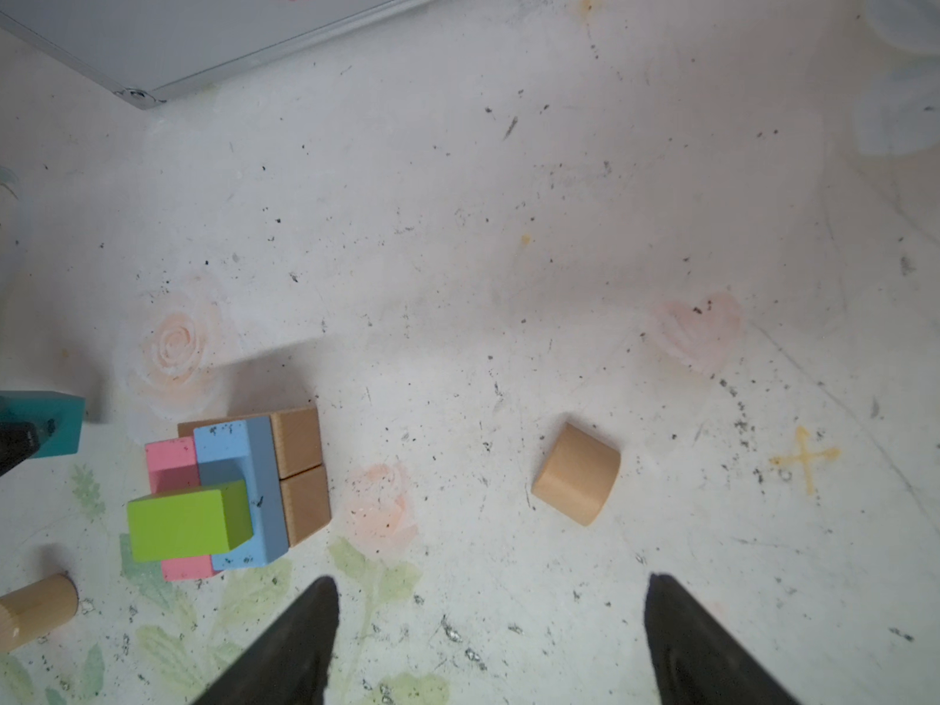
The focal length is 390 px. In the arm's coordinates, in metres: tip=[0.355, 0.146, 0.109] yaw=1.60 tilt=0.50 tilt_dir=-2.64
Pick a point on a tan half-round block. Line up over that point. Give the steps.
Tan half-round block: at (576, 478)
Spot straight below the gripper: (533, 489)
Offset right in the image ≈ 0.019 m
Offset up in the image ≈ 0.006 m
Image right, in the arm's axes = (cos(yaw), sin(yaw)) = (cos(1.60), sin(1.60)) = (-0.029, 1.000)
Image up, in the arm's axes = (-sin(yaw), cos(yaw)) = (-1.000, -0.029)
Move = offset right · image right + offset up · image up = 0.019 · (-0.029, 1.000) + 0.006 · (-1.000, -0.029) = (-0.007, 0.019) m
Goal = tip + move = (0.355, 0.146) + (-0.007, 0.019) = (0.348, 0.165) m
Length of the move = √((-0.007)² + 0.019²) = 0.02025 m
Lined up already (within 0.02 m)? 0.02025 ≥ 0.02, so no
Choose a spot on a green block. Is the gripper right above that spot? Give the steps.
Green block: at (188, 522)
Spot straight below the gripper: (533, 489)
Offset right in the image ≈ -0.134 m
Offset up in the image ≈ -0.007 m
Image right, in the arm's axes = (cos(yaw), sin(yaw)) = (cos(1.60), sin(1.60)) = (-0.029, 1.000)
Image up, in the arm's axes = (-sin(yaw), cos(yaw)) = (-1.000, -0.029)
Move = offset right · image right + offset up · image up = -0.134 · (-0.029, 1.000) + (-0.007) · (-1.000, -0.029) = (0.011, -0.134) m
Goal = tip + move = (0.355, 0.146) + (0.011, -0.134) = (0.366, 0.012) m
Length of the move = √(0.011² + (-0.134)²) = 0.134 m
Lined up (within 0.02 m)? 0.134 ≥ 0.02, so no
